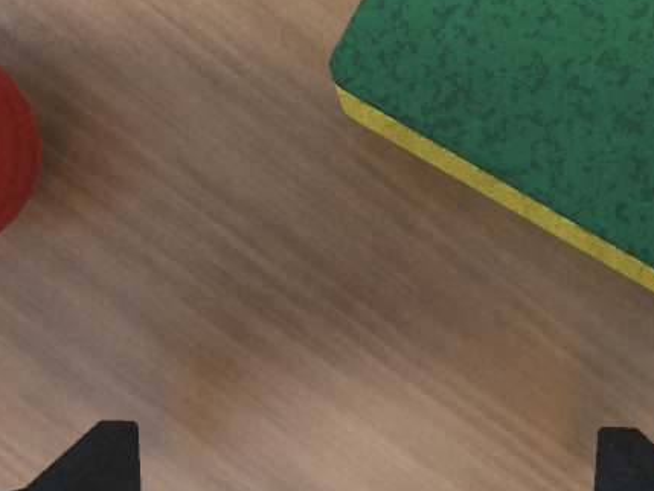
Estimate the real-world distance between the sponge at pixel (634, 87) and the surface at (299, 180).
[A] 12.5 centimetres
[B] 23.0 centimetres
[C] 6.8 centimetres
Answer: [C] 6.8 centimetres
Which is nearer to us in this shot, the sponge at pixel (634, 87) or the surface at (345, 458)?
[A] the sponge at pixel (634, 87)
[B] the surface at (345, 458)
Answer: [A] the sponge at pixel (634, 87)
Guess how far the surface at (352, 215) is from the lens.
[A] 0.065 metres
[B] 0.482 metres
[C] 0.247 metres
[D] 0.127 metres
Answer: [D] 0.127 metres
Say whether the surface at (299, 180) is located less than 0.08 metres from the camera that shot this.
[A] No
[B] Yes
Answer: [A] No
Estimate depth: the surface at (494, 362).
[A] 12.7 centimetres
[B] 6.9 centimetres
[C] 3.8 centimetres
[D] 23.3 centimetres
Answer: [A] 12.7 centimetres
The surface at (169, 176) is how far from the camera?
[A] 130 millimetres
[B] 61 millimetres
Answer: [A] 130 millimetres
